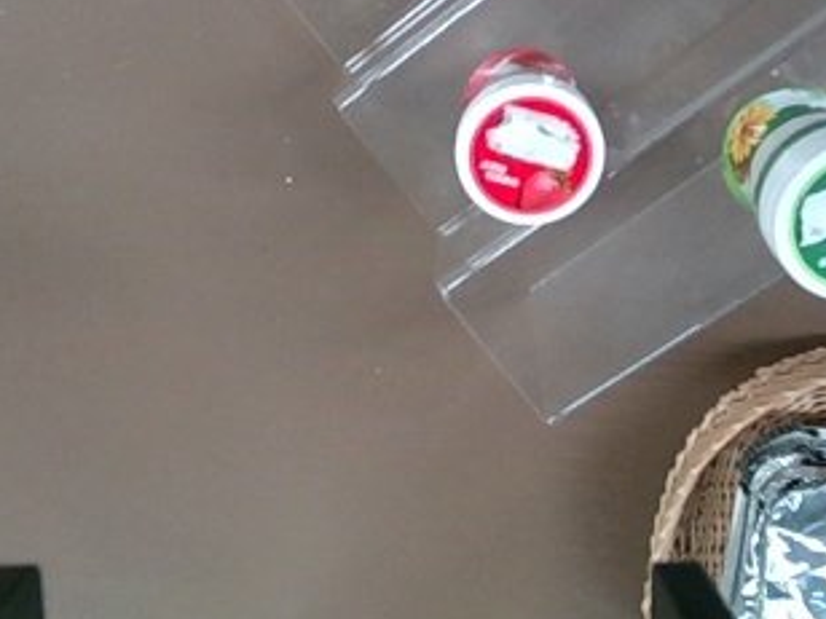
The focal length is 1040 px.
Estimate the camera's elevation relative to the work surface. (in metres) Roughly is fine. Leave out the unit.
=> 0.54
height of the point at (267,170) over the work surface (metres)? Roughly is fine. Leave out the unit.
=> 0.00
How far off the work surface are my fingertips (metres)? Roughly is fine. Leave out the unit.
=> 0.41
